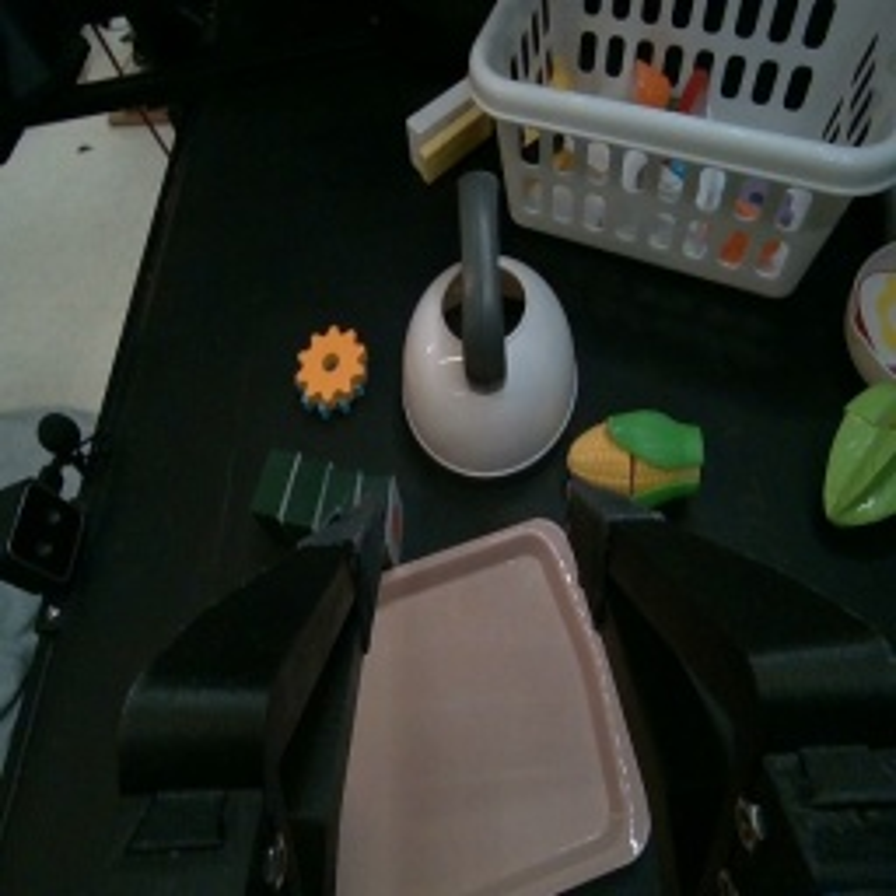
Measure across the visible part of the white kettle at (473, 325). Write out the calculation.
Actual size ≈ 10.2 cm
Endpoints: (411, 325), (565, 325)
Size in pixels = 565 - 411 = 154 px
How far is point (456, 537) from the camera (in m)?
0.362
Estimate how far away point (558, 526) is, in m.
0.357
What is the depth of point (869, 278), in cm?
35.5
